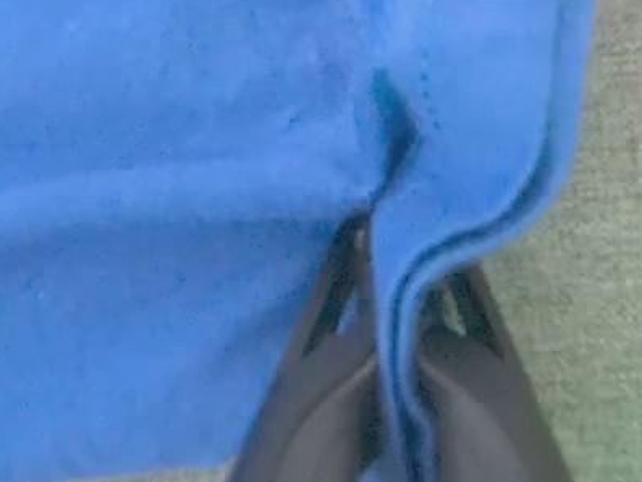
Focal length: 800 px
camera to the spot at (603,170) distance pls 9.6 centimeters
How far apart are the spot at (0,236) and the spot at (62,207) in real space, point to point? 0.9 centimeters
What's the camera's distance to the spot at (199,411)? 10.3 centimeters
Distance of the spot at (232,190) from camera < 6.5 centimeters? No
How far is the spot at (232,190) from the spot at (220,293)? 1.3 centimeters
